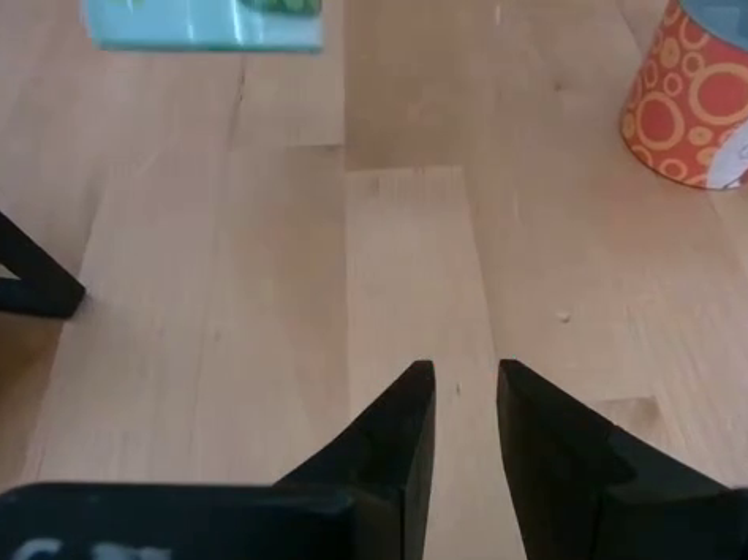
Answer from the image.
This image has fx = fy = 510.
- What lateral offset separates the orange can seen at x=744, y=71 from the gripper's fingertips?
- Right: 92 millimeters
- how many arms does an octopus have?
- An octopus has eight arms.
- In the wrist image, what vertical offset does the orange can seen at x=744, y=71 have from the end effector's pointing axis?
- Up: 65 millimeters
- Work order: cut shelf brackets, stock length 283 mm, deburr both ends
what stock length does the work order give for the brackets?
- 283 mm
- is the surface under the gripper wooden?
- Yes, it's wood.
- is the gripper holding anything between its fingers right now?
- No, there's nothing between the fingers.
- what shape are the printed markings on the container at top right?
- Circles and rings
